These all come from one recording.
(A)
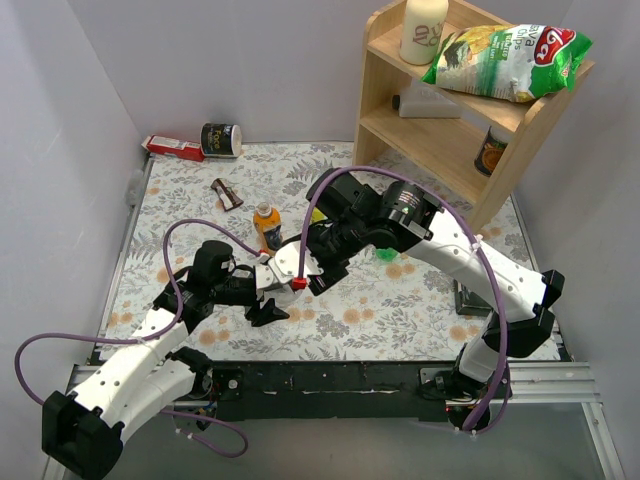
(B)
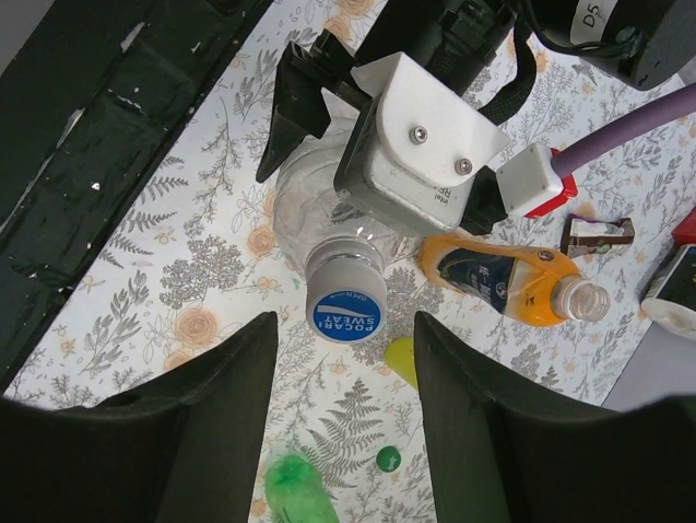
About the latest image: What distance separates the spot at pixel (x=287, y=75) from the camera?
19.7 cm.

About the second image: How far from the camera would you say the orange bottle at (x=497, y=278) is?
37.1 cm.

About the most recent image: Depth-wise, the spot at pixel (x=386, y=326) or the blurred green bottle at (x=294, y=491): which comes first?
The blurred green bottle at (x=294, y=491).

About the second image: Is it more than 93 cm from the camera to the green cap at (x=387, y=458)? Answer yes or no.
No.

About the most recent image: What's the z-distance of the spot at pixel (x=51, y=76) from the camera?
34.2 cm.

